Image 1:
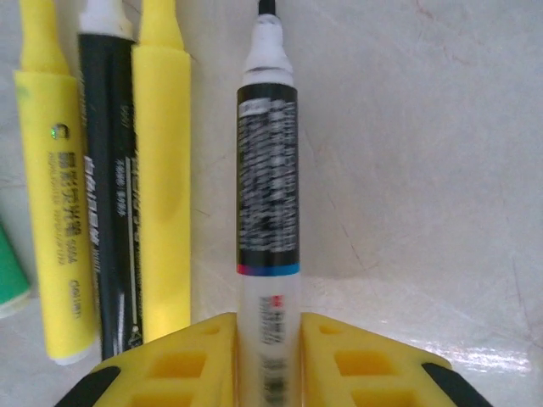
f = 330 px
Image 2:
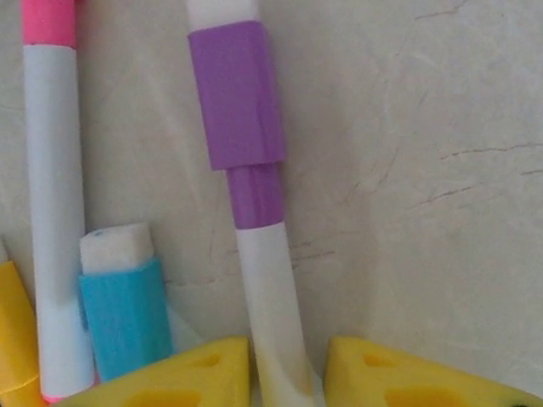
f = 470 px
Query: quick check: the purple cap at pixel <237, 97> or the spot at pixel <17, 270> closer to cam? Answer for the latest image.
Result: It's the purple cap at pixel <237, 97>.
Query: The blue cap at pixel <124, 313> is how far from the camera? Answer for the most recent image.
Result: 3.5 inches.
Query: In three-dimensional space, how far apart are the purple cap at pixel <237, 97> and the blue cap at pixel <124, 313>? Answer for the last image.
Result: Estimated: 1.8 inches.
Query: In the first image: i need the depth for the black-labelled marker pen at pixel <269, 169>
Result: That's 2.9 inches.
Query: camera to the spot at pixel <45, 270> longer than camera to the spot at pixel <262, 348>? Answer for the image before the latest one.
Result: yes
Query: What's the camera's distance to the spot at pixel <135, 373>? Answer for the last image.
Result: It's roughly 3.0 inches from the lens.
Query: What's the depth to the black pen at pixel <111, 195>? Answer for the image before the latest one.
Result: 3.7 inches, roughly.
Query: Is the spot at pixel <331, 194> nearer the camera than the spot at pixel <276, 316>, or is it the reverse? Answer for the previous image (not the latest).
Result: It's the spot at pixel <276, 316>.
